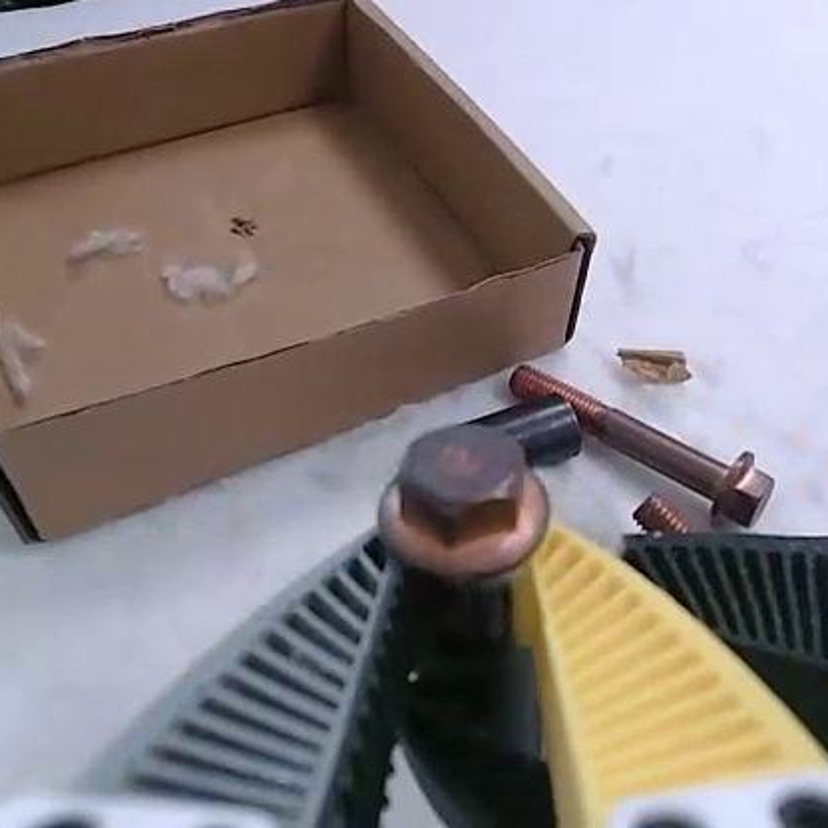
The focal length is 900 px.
If the copper-coloured hex-head bolt located at (462, 518) and the box located at (289, 136) were each packed in a box cut exactly to size, which box would the box located at (289, 136) go into, the bigger box or the smaller box?
Answer: the bigger box
Is the statement that the copper-coloured hex-head bolt located at (462, 518) outsizes the box located at (289, 136) in real life untrue?
Answer: yes
